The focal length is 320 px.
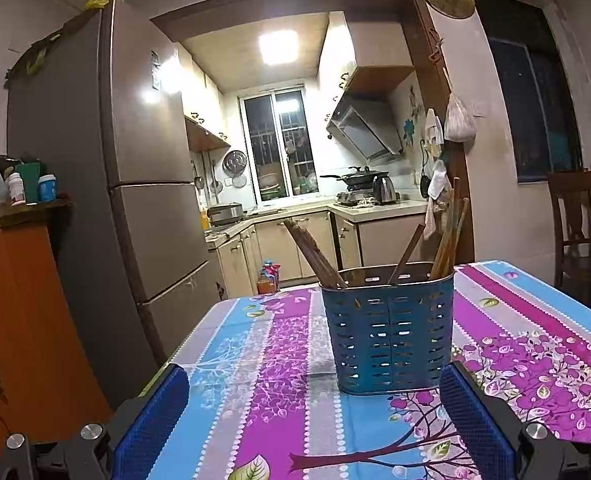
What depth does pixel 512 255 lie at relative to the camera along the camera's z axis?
150.0cm

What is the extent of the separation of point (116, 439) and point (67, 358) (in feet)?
3.099

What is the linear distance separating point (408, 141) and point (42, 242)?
2.219 metres

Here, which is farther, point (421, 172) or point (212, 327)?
point (421, 172)

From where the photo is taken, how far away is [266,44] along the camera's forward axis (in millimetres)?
2401

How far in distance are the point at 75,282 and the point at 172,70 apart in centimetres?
96.2

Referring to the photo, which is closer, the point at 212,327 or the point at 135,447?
the point at 135,447

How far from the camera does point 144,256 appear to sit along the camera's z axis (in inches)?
34.68

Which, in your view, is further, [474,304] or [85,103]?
[85,103]

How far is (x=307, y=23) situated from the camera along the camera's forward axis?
2.109 meters

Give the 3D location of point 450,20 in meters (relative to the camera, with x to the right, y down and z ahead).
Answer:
(0.839, -1.282, 1.306)

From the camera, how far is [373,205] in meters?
2.163

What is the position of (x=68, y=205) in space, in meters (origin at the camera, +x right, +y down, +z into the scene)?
(-0.719, -0.131, 0.807)

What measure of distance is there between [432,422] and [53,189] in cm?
105.0

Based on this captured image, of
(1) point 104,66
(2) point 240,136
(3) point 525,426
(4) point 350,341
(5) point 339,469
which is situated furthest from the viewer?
(2) point 240,136

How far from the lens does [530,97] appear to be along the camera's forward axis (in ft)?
4.752

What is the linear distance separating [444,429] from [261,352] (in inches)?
13.07

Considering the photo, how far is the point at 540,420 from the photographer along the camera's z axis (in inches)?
8.34

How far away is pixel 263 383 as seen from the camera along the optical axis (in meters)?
0.413

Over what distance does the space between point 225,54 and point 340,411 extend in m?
2.916

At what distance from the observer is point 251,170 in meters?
3.633

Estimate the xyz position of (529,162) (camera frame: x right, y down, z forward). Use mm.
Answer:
(1414, -523, 1495)

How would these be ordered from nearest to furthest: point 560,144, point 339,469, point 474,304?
point 339,469, point 474,304, point 560,144
